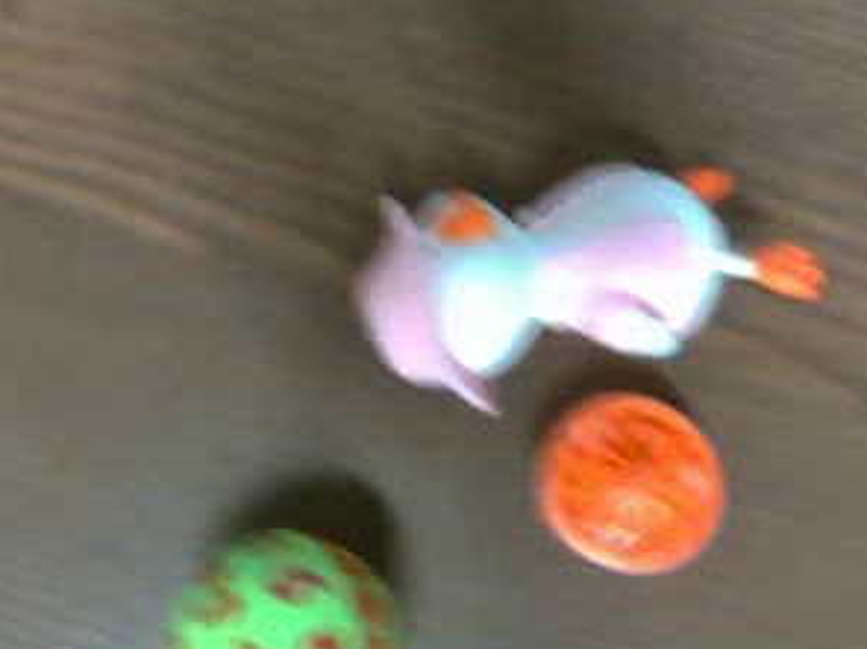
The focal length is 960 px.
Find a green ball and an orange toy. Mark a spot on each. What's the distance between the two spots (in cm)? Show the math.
Green ball: at (286, 624), depth ~ 24.1 cm
Orange toy: at (633, 491), depth ~ 28.1 cm
Difference in the image plane ~ 10.4 cm
Depth difference = 28.1 - 24.1 = 4.0 cm
Straight-line distance = sqrt(difference in the image plane**2 + depth difference**2) = sqrt(10.4**2 + 4.0**2) = 11.1 cm
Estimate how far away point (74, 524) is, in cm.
31.1
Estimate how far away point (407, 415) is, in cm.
31.2
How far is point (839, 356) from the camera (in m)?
0.311
